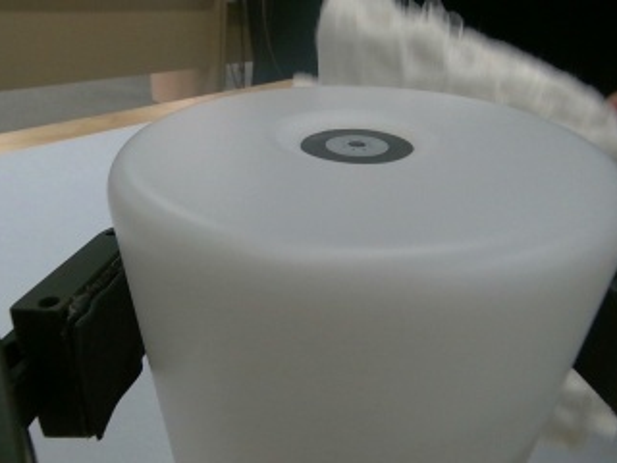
Camera distance of pixel column 342, row 402? Give it in m.
=> 0.055
I'm trying to tell which is farther from the camera, the cylinder at column 373, row 280 or pixel column 253, row 126.
=> pixel column 253, row 126
Judging from the image, how far is pixel column 307, row 155 from pixel column 116, row 386? Give it in m.
=> 0.056
Checking: how far is pixel column 307, row 155 from my camera right now? Give it in m.
=> 0.067
